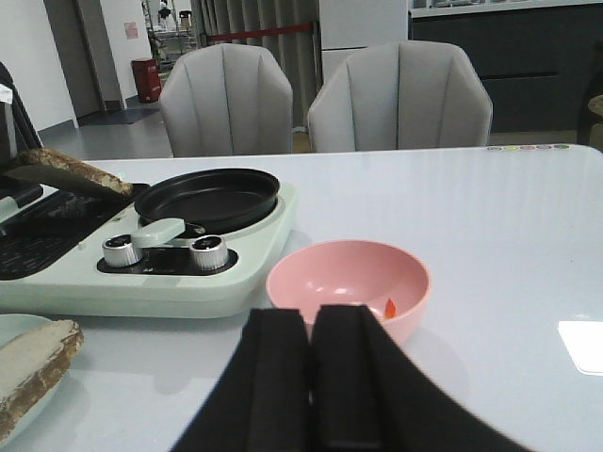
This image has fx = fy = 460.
far object pixel (x=67, y=258) vs pixel (x=89, y=193) ... pixel (x=89, y=193)
pixel (x=449, y=93) to pixel (x=65, y=165) straight line (centimeters) ... 100.1
pixel (x=437, y=416) depth value (centimeters) ... 7.1
